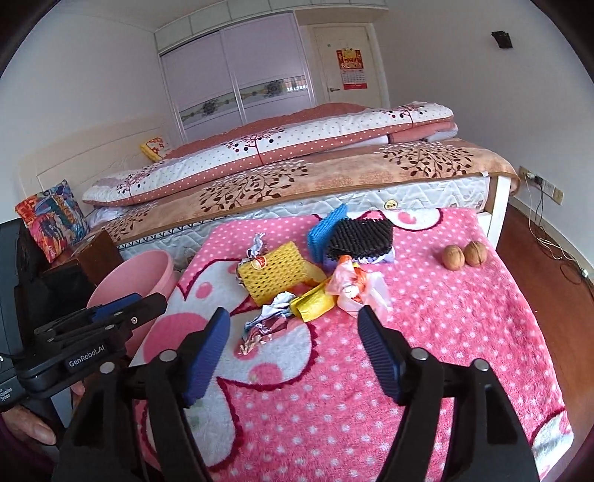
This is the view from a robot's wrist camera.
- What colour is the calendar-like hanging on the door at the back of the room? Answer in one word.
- Red
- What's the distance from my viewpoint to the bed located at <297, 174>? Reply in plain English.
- The picture puts the bed located at <297, 174> at a depth of 674mm.
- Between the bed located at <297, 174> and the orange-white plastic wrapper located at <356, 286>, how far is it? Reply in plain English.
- The vector from the orange-white plastic wrapper located at <356, 286> to the bed located at <297, 174> has a length of 527mm.
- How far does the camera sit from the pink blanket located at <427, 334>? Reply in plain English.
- Relative to the camera, the pink blanket located at <427, 334> sits at a depth of 200mm.
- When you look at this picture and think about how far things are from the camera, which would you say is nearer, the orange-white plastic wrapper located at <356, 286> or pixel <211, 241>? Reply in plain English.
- Looking at the orange-white plastic wrapper located at <356, 286> and pixel <211, 241>, what sits nearer the lens is the orange-white plastic wrapper located at <356, 286>.
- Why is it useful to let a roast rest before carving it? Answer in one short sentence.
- Resting helps the meat keep its juices when it is cut.
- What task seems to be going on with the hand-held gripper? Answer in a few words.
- Picking up or sorting small items
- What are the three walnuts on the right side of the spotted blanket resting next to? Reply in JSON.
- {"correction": "There are two walnuts, not three", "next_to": "each other"}
